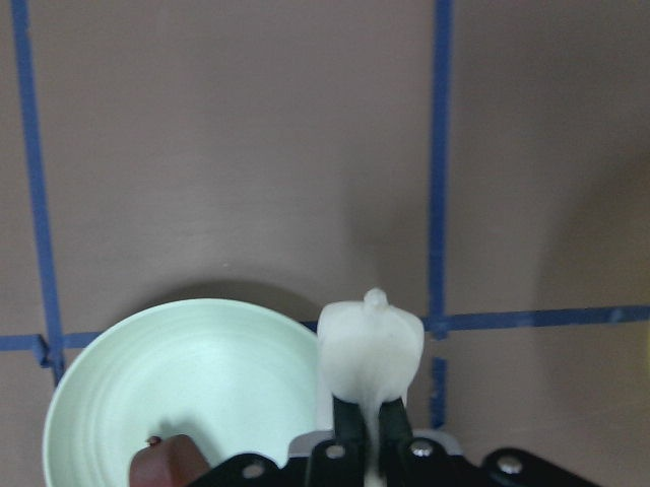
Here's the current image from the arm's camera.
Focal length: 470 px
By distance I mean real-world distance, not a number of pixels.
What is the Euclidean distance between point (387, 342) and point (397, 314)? My estimate is 11 mm.
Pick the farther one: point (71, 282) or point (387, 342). I'd go with point (71, 282).
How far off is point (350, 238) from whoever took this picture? Somewhere near 284 mm.
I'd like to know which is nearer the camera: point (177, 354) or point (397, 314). Point (397, 314) is nearer.
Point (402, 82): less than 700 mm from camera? Yes.
